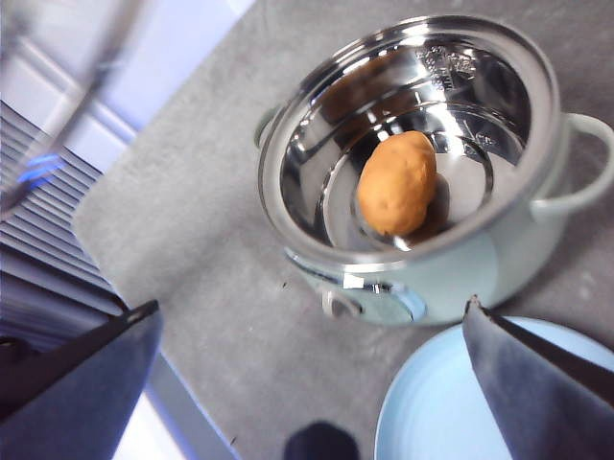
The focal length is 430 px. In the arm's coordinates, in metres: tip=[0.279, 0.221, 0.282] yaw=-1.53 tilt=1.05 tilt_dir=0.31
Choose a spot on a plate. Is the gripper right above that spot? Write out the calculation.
Plate: pixel (460, 403)
Going straight down, the gripper lands at: (455, 448)
Error right in the picture ≈ 0.010 m
Error up in the picture ≈ 0.031 m
Picture right, in the arm's axes = (cos(yaw), sin(yaw)) = (cos(-1.53), sin(-1.53)) = (0.041, -0.999)
Picture up, in the arm's axes = (-sin(yaw), cos(yaw)) = (0.999, 0.041)
Move = error right · picture right + error up · picture up = 0.010 · (0.041, -0.999) + 0.031 · (0.999, 0.041) = (0.031, -0.009) m
Target = tip + move = (0.279, 0.221) + (0.031, -0.009) = (0.310, 0.212) m
Distance to move = √(0.031² + (-0.009)²) = 0.032 m
Lined up (within 0.02 m)? 0.032 ≥ 0.02, so no
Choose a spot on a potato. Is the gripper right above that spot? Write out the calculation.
Potato: pixel (396, 182)
Going straight down, the gripper lands at: (455, 448)
Error right in the picture ≈ 0.003 m
Error up in the picture ≈ 0.174 m
Picture right, in the arm's axes = (cos(yaw), sin(yaw)) = (cos(-1.53), sin(-1.53)) = (0.041, -0.999)
Picture up, in the arm's axes = (-sin(yaw), cos(yaw)) = (0.999, 0.041)
Move = error right · picture right + error up · picture up = 0.003 · (0.041, -0.999) + 0.174 · (0.999, 0.041) = (0.174, 0.004) m
Target = tip + move = (0.279, 0.221) + (0.174, 0.004) = (0.453, 0.225) m
Distance to move = √(0.174² + 0.004²) = 0.174 m
Lined up (within 0.02 m)? 0.174 ≥ 0.02, so no
